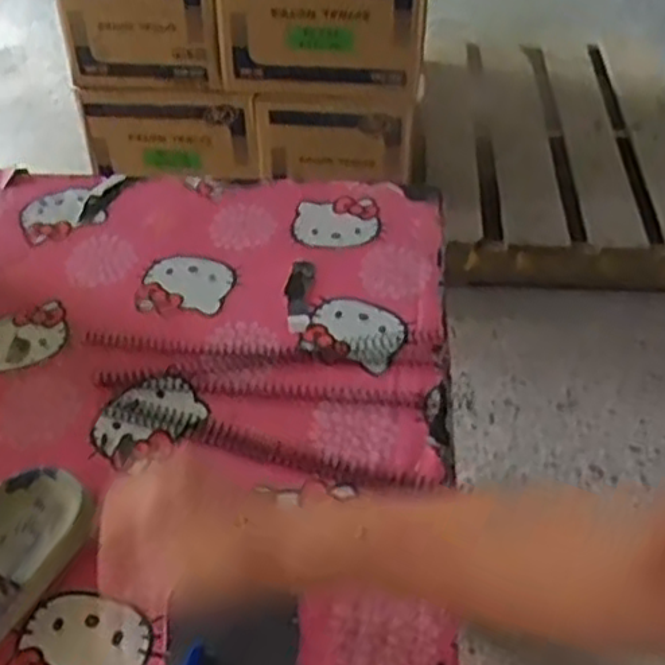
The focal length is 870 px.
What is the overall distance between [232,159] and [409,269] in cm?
130.1

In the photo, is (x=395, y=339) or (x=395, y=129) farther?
(x=395, y=129)

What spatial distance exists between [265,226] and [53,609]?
1.267 ft

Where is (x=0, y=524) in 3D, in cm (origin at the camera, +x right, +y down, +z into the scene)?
(-21.3, 12.3, 55.1)

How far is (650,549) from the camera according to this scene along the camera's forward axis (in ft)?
1.275

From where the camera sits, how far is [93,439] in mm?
614

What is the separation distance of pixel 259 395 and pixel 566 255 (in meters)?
1.370

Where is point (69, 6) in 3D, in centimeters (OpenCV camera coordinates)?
(-54.9, -68.1, 174.9)

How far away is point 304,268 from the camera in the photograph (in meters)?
0.740

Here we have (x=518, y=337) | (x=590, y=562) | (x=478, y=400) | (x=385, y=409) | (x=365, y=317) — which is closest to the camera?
(x=590, y=562)

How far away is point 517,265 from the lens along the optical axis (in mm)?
1932

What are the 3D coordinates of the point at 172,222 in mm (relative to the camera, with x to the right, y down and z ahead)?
(-147, -101, 791)

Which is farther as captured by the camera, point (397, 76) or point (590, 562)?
point (397, 76)

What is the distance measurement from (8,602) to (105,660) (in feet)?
0.212

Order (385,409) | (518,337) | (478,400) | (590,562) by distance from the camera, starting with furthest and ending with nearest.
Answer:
1. (518,337)
2. (478,400)
3. (385,409)
4. (590,562)

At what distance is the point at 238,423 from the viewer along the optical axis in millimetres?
621

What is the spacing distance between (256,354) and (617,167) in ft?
5.971

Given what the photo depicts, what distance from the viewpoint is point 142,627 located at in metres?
0.515

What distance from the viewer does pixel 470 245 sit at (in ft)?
6.397

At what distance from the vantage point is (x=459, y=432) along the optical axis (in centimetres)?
165.9

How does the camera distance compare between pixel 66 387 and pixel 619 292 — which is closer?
pixel 66 387

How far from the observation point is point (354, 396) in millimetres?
630

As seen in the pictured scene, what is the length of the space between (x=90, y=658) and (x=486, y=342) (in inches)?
57.43
